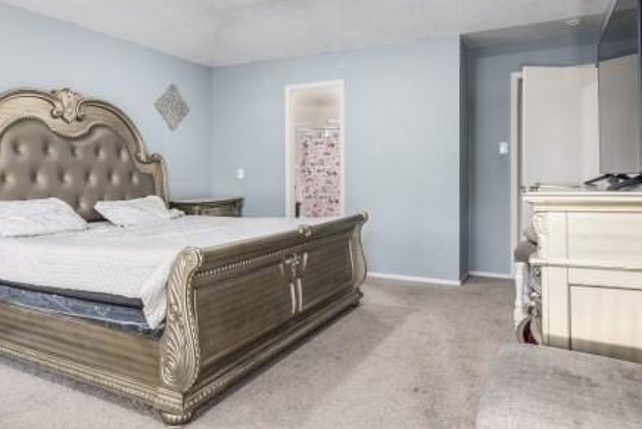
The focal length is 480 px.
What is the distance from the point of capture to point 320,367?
8.74 ft

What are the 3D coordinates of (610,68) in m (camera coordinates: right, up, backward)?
(1.45, 0.74, -2.47)

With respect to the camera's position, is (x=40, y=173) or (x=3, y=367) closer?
(x=3, y=367)

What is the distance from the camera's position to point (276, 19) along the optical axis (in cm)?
474

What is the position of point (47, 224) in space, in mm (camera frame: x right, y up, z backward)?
(-1863, -71, -3127)

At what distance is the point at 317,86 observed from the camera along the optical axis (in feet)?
16.9

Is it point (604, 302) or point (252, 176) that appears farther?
point (252, 176)

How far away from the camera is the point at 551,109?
14.3 ft

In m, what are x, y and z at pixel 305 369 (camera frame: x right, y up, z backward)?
(-0.09, -0.83, -2.64)

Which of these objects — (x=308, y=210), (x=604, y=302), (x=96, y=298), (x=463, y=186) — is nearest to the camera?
(x=604, y=302)

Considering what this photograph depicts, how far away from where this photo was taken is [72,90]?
389cm

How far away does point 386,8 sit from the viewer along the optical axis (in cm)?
431

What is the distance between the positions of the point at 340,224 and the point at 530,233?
4.05 feet

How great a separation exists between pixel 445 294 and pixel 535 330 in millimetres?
2287

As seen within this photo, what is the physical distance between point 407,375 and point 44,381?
6.17 feet

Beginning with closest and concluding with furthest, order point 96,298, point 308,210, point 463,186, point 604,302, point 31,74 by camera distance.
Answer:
point 604,302 < point 96,298 < point 31,74 < point 463,186 < point 308,210

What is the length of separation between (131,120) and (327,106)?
142 inches

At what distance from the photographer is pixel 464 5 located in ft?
13.6

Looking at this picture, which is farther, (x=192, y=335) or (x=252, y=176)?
(x=252, y=176)

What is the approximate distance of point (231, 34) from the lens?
5.03 m

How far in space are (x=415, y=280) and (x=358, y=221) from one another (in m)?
1.39

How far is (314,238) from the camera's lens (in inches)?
122

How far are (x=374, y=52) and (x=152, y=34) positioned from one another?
2.23 metres
